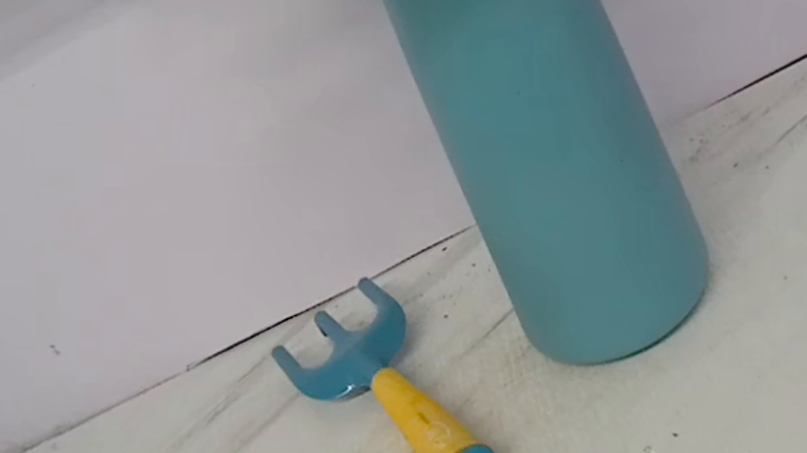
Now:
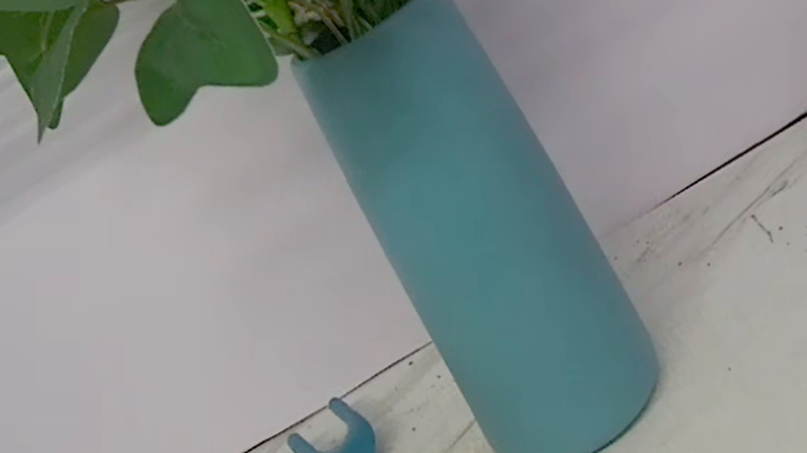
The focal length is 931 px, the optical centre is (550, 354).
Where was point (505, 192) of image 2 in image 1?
[568, 63]
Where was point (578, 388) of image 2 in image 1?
[626, 283]
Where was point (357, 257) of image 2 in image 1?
[396, 132]
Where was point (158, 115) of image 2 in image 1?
out of view
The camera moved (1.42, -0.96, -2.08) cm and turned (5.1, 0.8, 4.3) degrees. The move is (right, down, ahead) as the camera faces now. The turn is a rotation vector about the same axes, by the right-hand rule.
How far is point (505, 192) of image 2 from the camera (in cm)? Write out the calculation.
In image 1: (568, 63)
Lens distortion: small, but non-square pixels can throw off triangulation
Depth by eye ≈ 39.8 cm
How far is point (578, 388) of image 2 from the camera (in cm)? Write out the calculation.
In image 1: (626, 283)
Lens distortion: small
Without the rotation = (626, 283) rotated by (-5.1, -0.8, -4.3) degrees = (610, 361)
Disparity in x = 610 - 578 = 32 px
Pixels from centre = 610 - 550 = 60 px
Depth = (focal length * move right - pixels from centre * move ahead) / disparity = (931 * 1.42 - 60 * (-2.08)) / 32 = (1322.02 - (-124.8)) / 32 = 1446.82 / 32 = 45.2 cm
